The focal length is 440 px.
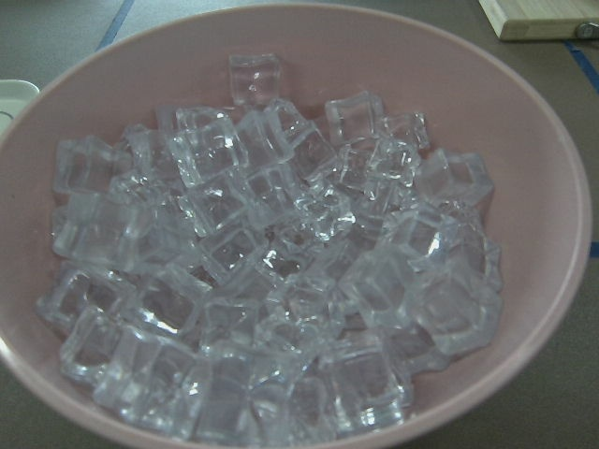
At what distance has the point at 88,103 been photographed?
18.4 centimetres

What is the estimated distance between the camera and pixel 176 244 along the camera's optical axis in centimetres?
17.3

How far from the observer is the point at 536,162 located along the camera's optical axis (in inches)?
6.60

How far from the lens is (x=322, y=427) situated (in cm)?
12.1

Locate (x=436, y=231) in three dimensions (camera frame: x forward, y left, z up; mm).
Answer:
(166, -52, -2)

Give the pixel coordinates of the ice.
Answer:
(281,270)

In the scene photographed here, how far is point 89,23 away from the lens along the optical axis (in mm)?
410

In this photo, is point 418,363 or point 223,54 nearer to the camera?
point 418,363

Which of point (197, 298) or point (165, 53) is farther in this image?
point (165, 53)

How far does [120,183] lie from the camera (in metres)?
0.175

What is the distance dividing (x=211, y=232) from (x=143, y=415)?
87mm

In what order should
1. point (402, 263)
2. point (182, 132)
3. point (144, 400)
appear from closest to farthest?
point (144, 400) → point (402, 263) → point (182, 132)

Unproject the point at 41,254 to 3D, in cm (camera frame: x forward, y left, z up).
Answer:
(15.1, 9.0, -1.0)

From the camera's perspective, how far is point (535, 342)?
0.337 ft

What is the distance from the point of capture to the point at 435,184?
0.186 metres

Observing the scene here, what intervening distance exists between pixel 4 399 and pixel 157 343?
0.424 feet

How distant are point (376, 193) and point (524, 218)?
59 mm
